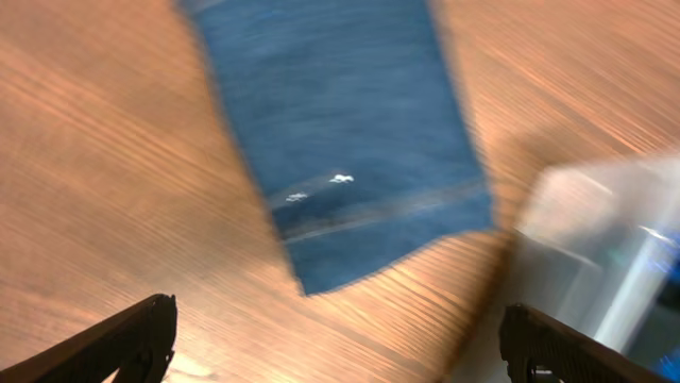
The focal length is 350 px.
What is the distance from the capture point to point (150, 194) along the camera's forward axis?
0.940 feet

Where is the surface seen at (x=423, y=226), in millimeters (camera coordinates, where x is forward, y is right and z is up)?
(279, 66, -27)

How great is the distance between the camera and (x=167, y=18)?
278 millimetres

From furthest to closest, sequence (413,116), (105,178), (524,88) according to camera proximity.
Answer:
(524,88)
(105,178)
(413,116)

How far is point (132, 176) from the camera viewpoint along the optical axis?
0.284 meters

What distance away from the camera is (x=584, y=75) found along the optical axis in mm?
326

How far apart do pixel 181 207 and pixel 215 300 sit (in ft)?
0.280

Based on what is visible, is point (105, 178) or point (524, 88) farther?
point (524, 88)

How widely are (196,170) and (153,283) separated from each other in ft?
0.338

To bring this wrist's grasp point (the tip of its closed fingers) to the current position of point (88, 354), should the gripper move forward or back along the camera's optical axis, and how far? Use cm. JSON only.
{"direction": "back", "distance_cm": 3.2}

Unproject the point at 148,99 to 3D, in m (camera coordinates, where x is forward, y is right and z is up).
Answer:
(0.281, -0.158, 0.076)

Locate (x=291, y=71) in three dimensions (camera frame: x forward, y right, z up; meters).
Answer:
(0.239, -0.035, 0.084)

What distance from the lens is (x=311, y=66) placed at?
240 mm

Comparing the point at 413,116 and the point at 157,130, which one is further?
the point at 157,130

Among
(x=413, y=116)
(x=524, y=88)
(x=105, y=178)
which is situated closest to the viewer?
(x=413, y=116)

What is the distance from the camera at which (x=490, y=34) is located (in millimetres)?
312

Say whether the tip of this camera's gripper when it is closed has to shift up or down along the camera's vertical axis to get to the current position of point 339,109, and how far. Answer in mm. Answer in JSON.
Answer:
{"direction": "up", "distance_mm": 93}

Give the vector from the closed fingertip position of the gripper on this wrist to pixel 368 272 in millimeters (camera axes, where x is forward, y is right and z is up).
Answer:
(181, 22, -31)

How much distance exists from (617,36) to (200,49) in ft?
1.262

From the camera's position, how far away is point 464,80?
0.312m

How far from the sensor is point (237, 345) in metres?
0.305

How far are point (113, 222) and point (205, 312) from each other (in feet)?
0.353

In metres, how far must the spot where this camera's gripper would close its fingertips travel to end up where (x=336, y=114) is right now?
0.177

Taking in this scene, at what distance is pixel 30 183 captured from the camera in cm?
27.4

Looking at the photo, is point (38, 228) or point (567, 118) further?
point (567, 118)

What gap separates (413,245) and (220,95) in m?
0.189
